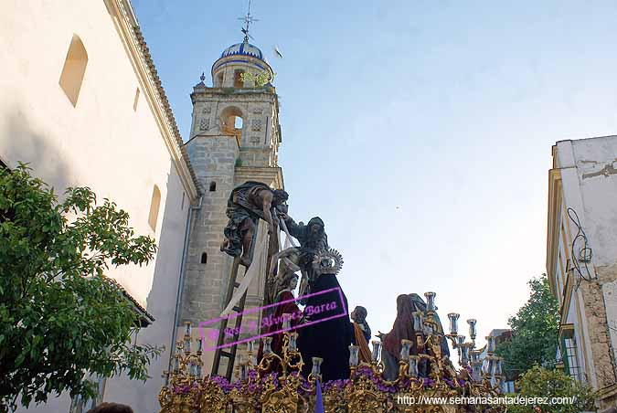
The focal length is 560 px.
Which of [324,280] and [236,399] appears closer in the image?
[236,399]

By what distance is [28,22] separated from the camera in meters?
9.55

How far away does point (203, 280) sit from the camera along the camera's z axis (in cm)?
1930

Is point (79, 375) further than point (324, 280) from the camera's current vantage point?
No

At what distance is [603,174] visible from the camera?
15.0 meters

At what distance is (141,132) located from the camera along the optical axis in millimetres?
15703

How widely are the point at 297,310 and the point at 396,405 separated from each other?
240cm

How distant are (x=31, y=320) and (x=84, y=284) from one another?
83 cm

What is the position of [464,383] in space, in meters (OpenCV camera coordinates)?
(1.76, 1.99, 6.34)

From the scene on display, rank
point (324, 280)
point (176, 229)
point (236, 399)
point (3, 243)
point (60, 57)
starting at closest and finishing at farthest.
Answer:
point (3, 243)
point (236, 399)
point (324, 280)
point (60, 57)
point (176, 229)

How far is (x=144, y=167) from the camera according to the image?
1600cm

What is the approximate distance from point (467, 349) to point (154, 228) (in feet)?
40.8

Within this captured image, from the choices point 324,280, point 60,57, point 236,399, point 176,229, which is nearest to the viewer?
point 236,399

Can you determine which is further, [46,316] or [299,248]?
[299,248]

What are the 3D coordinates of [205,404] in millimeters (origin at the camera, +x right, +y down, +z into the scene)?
(-1211, 2320, 6613)

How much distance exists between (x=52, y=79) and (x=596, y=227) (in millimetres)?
13003

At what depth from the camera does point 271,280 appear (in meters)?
8.91

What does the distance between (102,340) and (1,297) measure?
1.08 metres

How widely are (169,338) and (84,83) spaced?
8871mm

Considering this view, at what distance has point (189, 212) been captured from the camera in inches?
803

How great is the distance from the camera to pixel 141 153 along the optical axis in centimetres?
1563

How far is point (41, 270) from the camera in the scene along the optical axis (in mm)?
5996

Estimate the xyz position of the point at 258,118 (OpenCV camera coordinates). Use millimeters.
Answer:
(-2076, -3643, 23297)
